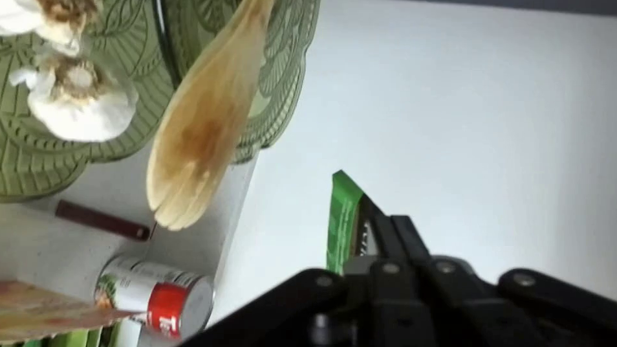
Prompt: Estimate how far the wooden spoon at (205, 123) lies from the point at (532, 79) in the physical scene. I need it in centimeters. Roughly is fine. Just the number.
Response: 51

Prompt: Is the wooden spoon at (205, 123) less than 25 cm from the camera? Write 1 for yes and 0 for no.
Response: 1

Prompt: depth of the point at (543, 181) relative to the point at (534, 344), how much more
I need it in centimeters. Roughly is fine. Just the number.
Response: 46

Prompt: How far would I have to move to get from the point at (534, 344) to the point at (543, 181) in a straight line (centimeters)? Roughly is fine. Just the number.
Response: 52

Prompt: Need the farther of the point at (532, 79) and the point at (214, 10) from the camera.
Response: point at (532, 79)

